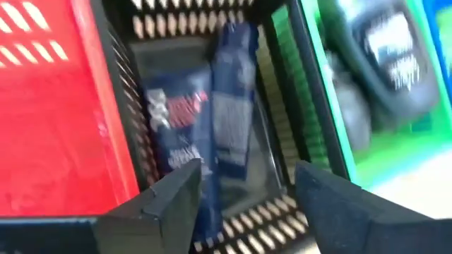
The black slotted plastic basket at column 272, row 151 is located 8.2 centimetres from the end effector's fingertips.
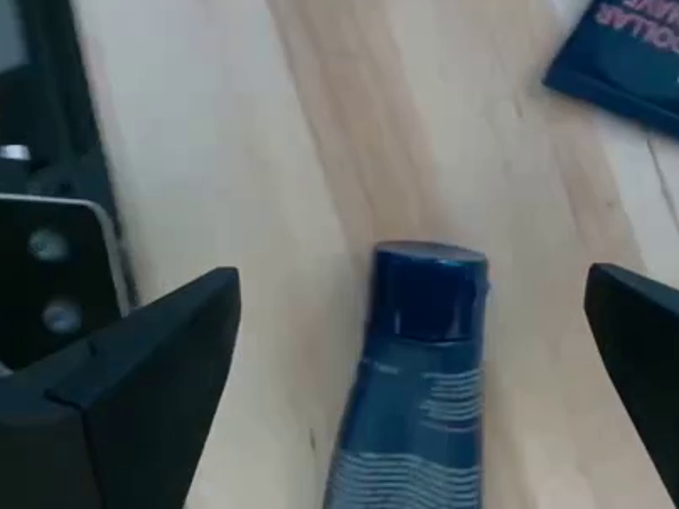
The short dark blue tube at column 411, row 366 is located 2.1 centimetres from the end effector's fingertips.
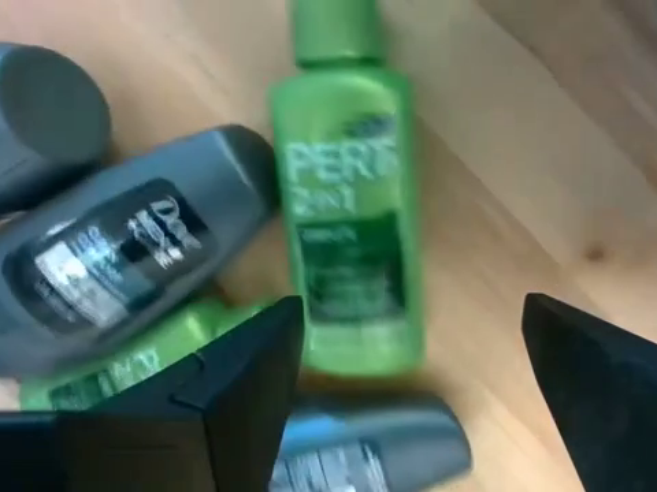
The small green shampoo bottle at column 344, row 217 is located 3.2 centimetres from the end effector's fingertips.
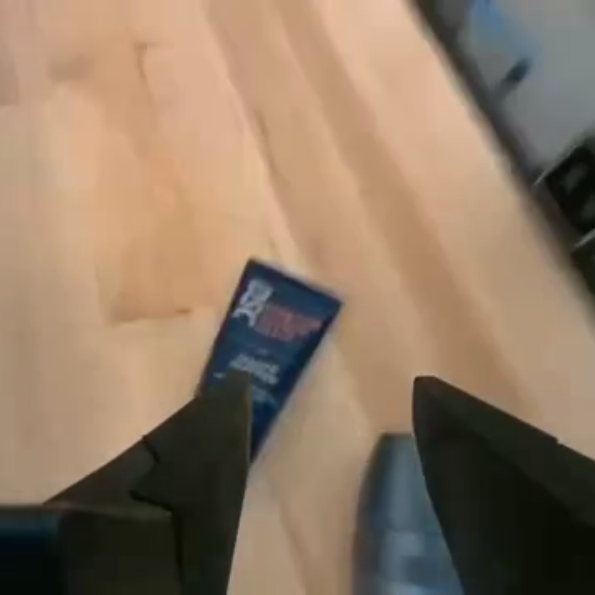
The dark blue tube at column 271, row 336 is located 11.8 centimetres from the end effector's fingertips.
